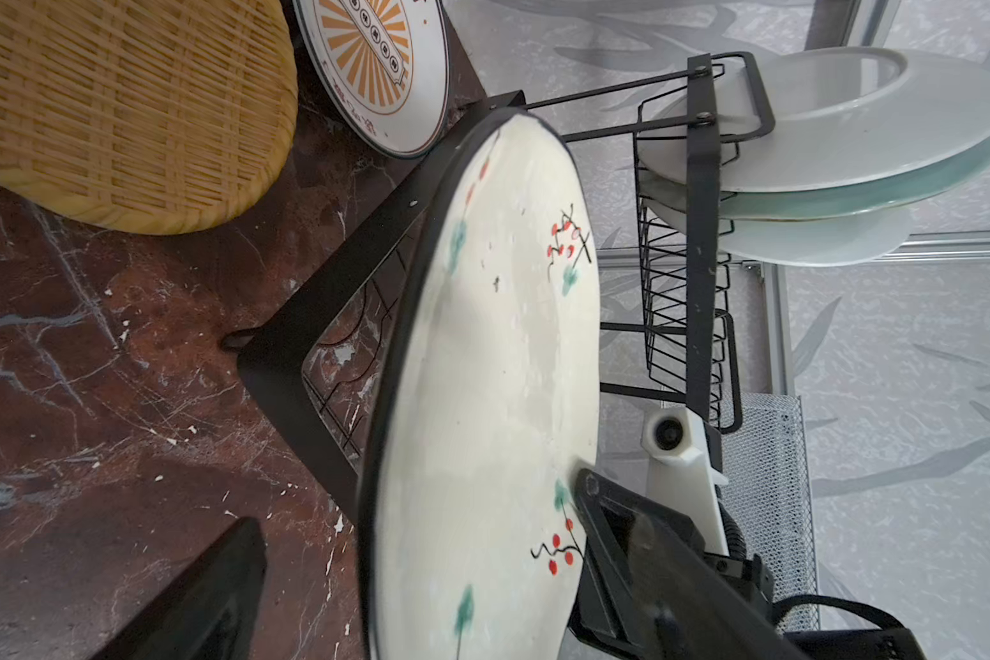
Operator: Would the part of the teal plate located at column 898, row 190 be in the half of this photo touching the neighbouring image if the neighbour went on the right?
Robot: yes
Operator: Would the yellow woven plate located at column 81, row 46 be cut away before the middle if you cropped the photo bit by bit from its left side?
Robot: yes
